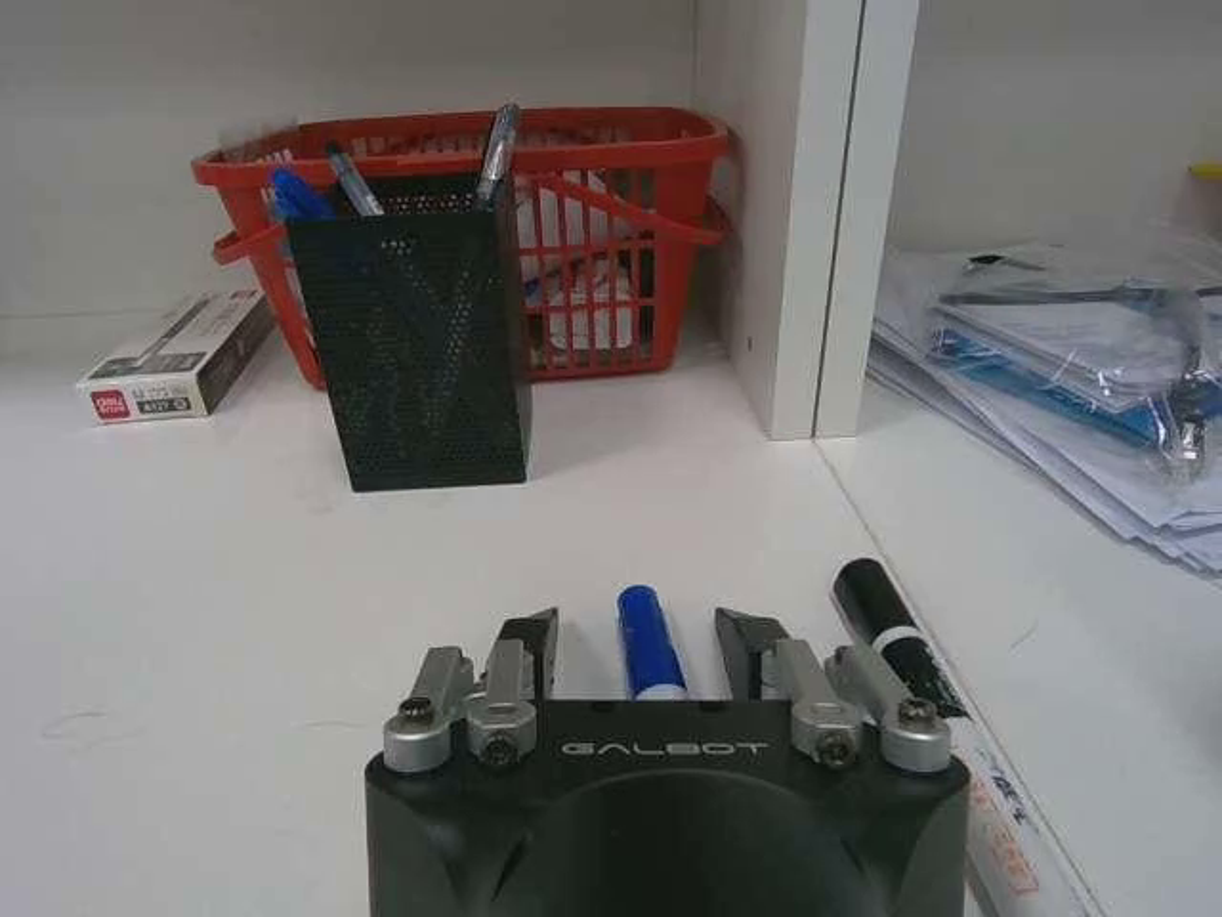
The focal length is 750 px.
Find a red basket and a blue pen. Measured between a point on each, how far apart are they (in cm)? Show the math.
Red basket: pixel (573, 213), depth ≈ 33.2 cm
Blue pen: pixel (652, 644), depth ≈ 20.1 cm
Offset across the image ≈ 16.3 cm
Depth offset = 33.2 - 20.1 = 13.1 cm
Distance = √(offset across the image² + depth offset²) = √(16.3² + 13.1²) = 20.9 cm
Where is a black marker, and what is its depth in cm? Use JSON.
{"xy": [892, 635], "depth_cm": 20.3}
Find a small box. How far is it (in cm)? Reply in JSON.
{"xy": [176, 358], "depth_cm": 37.7}
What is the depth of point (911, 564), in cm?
25.2
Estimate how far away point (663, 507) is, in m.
0.287
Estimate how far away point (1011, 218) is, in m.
0.517
